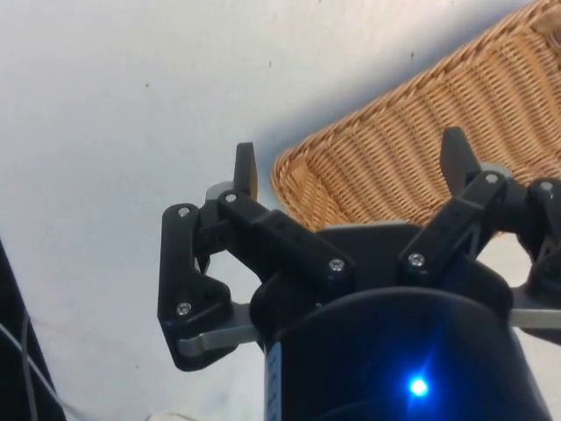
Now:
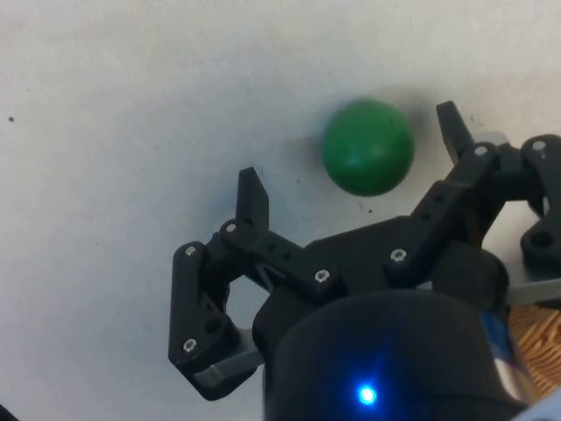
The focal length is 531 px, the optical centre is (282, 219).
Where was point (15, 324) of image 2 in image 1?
[17, 34]
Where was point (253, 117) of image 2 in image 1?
out of view
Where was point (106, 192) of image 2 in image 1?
out of view
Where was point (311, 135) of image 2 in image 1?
out of view
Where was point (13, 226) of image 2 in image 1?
out of view
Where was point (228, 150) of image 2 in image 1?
out of view
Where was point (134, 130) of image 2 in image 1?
out of view
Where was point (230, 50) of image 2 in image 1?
out of view
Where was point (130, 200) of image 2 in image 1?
out of view
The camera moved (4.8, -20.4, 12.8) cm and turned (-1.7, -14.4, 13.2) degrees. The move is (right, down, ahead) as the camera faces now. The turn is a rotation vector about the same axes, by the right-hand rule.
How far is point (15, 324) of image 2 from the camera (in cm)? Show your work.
In image 1: (17, 34)
Lens distortion: small
Corrected for the turn = (17, 34) rotated by (1.7, 14.4, -13.2) degrees = (133, 80)
Parallax in y = 80 - 324 = -244 px
Pixels from centre = 80 - 219 = -139 px
Depth = (focal length * move down - pixels from centre * move ahead) / parallax = (531 * (-20.4) - (-139) * 12.8) / (-244) = (-10832.4 - (-1779.2)) / (-244) = -9053.2 / (-244) = 37.1 cm
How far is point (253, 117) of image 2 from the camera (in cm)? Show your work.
In image 1: out of view, so can't triangulate
Depth by eye ≈ 26.5 cm
